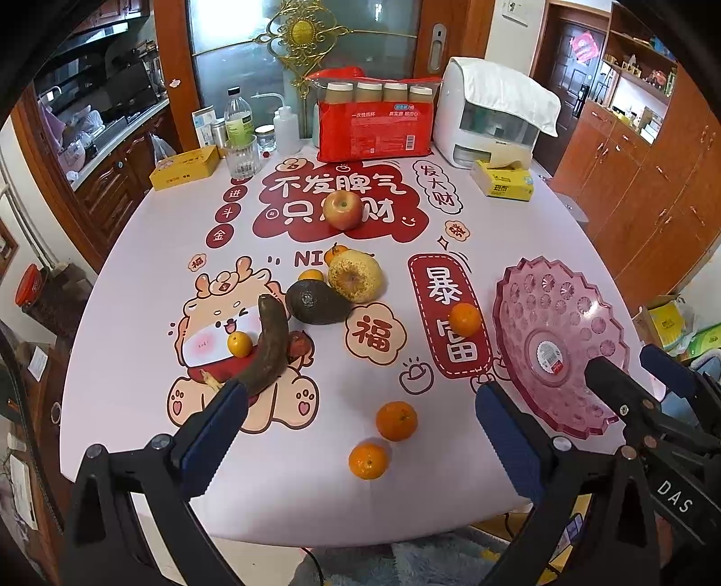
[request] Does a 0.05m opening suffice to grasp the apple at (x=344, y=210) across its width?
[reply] nope
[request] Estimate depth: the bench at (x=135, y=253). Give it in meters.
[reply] 0.425m
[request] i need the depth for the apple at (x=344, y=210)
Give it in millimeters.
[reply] 425mm
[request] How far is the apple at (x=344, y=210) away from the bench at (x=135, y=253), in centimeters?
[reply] 43.6cm
